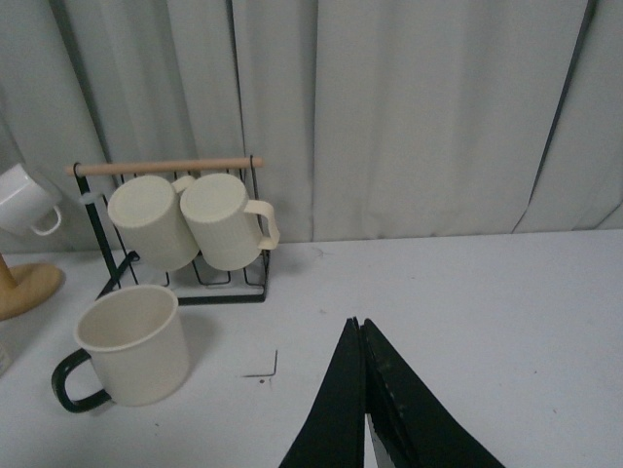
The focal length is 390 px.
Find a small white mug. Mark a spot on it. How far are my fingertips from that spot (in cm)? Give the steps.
Where the fingertips would meet: pixel (342, 325), depth ≈ 10.0 cm
Small white mug: pixel (219, 212), depth ≈ 42.3 cm
Ahead = object depth - fingertip depth = 42.3 - 10.0 = 32.3 cm
Right of the fingertips ≈ -10.9 cm
Down from the fingertips ≈ -5.2 cm
Total distance = sqrt(ahead^2 + right^2 + down^2) = sqrt(32.3^2 + (-10.9)^2 + (-5.2)^2) = 34.5 cm
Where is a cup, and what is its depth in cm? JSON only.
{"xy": [139, 345], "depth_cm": 34.3}
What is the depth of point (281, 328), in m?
0.482
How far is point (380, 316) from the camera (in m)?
0.495
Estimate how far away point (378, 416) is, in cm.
7.7
